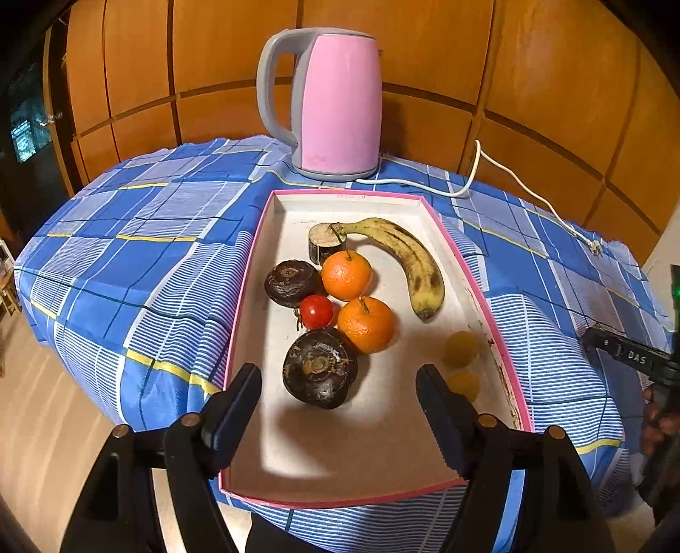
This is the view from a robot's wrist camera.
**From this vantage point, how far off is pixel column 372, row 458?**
The camera is 13.5cm from pixel column 372, row 458.

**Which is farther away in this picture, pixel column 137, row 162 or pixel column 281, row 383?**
Pixel column 137, row 162 is further.

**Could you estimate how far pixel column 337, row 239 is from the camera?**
22.7cm or so.

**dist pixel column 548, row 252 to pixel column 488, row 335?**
28.8cm or so.

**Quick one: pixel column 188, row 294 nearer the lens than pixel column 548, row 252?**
Yes.

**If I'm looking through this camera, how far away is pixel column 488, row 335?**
About 17.7cm.

